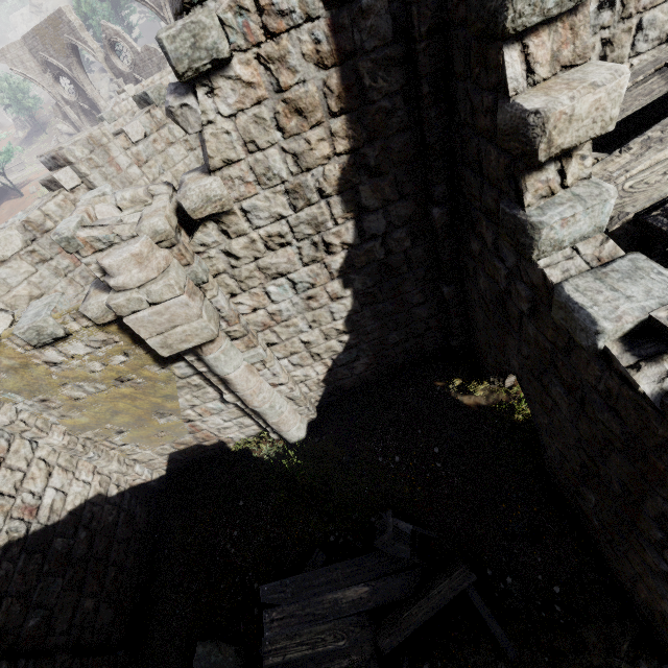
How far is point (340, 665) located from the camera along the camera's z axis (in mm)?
5273

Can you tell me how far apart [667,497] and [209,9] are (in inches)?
252

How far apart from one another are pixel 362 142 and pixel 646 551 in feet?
19.7

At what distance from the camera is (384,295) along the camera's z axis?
6523 millimetres

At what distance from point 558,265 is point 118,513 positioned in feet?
33.5

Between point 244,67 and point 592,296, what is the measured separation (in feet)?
14.4

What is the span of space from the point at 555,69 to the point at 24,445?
1020cm

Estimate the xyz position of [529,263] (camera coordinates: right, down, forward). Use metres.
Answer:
(2.18, -0.79, 3.72)

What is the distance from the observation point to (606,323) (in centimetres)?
290

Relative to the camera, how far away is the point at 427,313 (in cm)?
711

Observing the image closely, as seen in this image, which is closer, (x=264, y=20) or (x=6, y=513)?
(x=264, y=20)

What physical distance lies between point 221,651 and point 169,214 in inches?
294

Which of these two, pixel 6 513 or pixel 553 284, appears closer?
pixel 553 284

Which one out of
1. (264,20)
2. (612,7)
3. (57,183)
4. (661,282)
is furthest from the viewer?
(57,183)

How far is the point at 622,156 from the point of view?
384 centimetres

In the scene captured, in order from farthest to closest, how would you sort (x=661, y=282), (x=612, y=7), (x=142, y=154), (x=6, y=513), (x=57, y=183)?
(x=142, y=154)
(x=57, y=183)
(x=6, y=513)
(x=612, y=7)
(x=661, y=282)

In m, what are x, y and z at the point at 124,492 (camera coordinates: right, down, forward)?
(-5.32, 4.02, 8.49)

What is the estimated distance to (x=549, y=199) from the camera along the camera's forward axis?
135 inches

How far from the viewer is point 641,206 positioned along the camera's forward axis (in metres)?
3.39

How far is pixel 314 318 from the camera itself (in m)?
6.55

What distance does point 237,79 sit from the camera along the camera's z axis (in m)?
3.84

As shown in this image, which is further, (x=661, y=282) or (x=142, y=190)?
(x=142, y=190)

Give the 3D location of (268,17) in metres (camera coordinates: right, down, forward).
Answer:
(-0.69, -3.36, 3.54)
